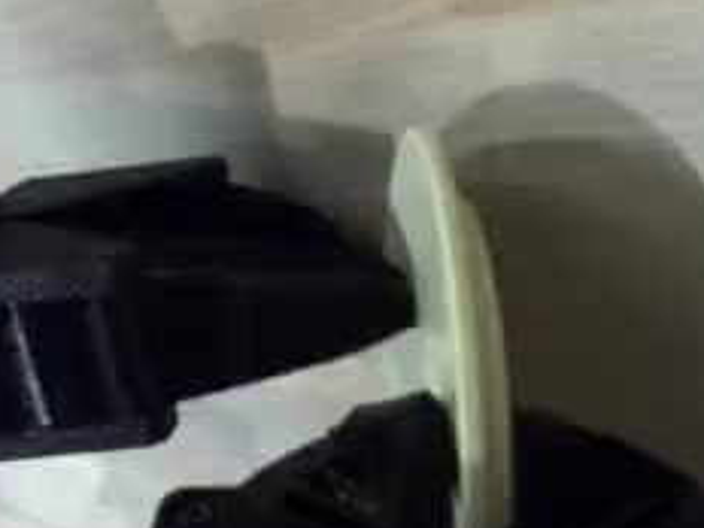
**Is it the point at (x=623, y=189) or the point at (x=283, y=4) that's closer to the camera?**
point at (x=623, y=189)

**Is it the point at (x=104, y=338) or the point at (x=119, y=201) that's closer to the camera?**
point at (x=104, y=338)

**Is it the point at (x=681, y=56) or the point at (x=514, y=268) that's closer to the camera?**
point at (x=681, y=56)

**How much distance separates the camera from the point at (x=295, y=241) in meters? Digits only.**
0.248

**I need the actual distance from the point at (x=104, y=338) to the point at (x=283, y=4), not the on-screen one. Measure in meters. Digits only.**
0.093

